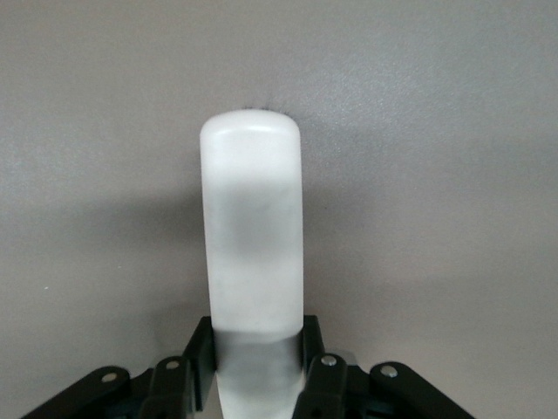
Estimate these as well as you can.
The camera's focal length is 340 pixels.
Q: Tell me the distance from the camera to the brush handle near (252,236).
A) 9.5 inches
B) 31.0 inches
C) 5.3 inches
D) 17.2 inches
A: C) 5.3 inches
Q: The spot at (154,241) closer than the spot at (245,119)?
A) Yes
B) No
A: B) No
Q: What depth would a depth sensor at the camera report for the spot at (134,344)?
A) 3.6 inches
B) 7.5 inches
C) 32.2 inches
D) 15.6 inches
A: B) 7.5 inches
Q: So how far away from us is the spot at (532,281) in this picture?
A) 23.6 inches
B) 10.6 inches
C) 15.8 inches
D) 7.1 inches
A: D) 7.1 inches
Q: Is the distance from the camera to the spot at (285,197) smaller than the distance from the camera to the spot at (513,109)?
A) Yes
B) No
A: A) Yes
